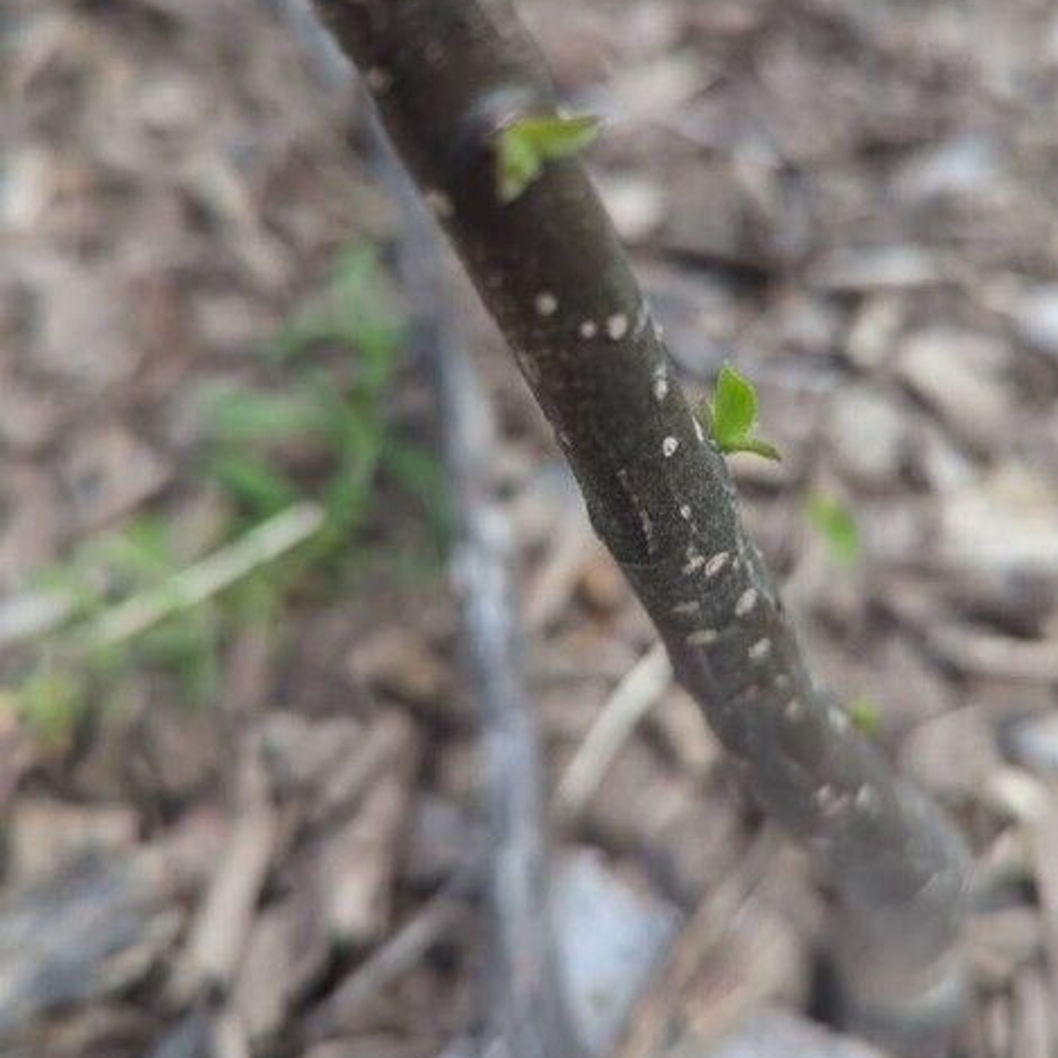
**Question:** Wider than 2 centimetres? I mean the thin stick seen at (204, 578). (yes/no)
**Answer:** No.

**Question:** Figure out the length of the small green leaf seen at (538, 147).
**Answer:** Around 1.2 centimetres.

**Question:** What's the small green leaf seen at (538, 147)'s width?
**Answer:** Around 0.6 centimetres.

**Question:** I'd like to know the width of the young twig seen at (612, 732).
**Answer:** Around 0.7 centimetres.

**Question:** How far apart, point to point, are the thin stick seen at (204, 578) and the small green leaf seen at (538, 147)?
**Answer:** Around 20.8 centimetres.

